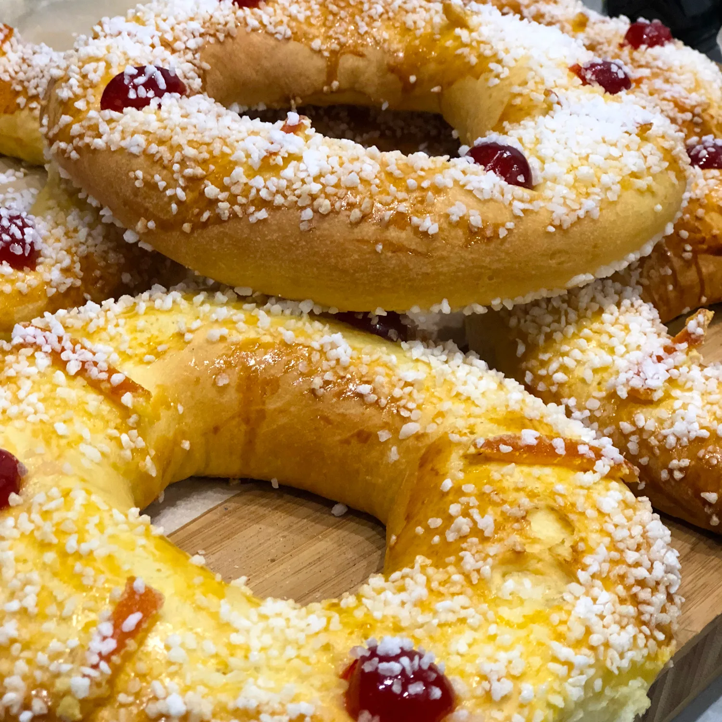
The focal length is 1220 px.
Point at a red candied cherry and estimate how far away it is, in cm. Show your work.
Position in the image: (139, 87)
Opposite edges: (100, 97), (178, 77)
Apparent size = sqrt((178 - 100)**2 + (97 - 77)**2) = 81 px
Real size ~ 2.1 cm
Depth = focal length * real size / apparent size = 1220 * 2.1 / 81 = 31.6 cm
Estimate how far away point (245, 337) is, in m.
0.303
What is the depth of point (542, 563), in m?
0.267
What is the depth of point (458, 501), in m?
0.277
